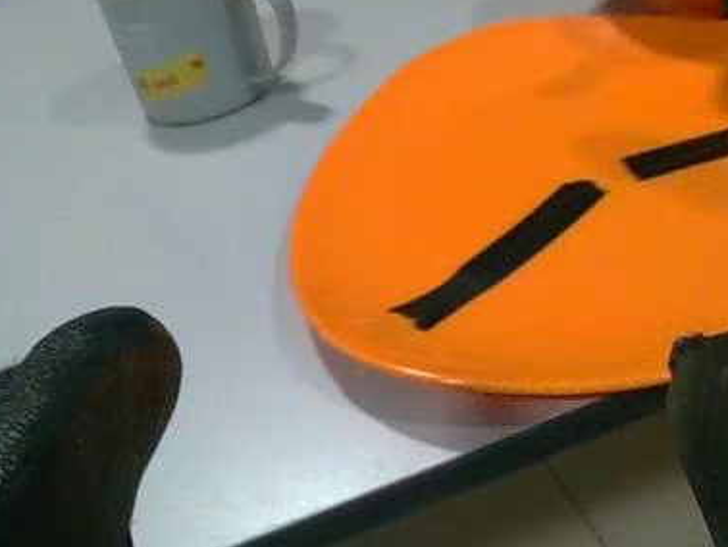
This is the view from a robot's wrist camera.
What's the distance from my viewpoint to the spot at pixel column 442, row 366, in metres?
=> 0.229 m.
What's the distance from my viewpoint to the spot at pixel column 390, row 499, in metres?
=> 0.223 m.
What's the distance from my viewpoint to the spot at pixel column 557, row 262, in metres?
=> 0.270 m.
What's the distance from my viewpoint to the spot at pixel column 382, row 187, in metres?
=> 0.324 m.
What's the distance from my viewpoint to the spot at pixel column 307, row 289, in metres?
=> 0.267 m.
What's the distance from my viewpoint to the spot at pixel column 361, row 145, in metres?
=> 0.342 m.
